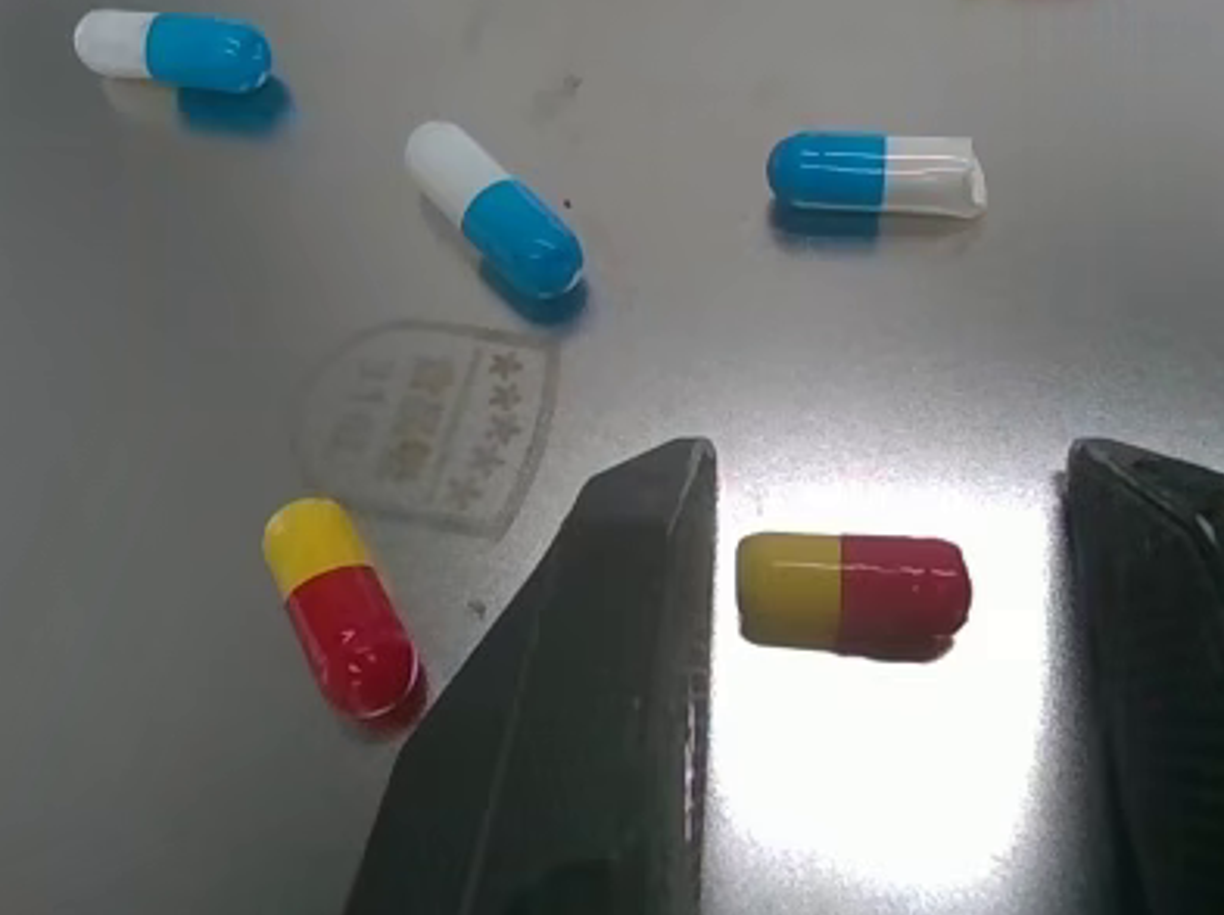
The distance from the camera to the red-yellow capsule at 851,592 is 0.098 metres.
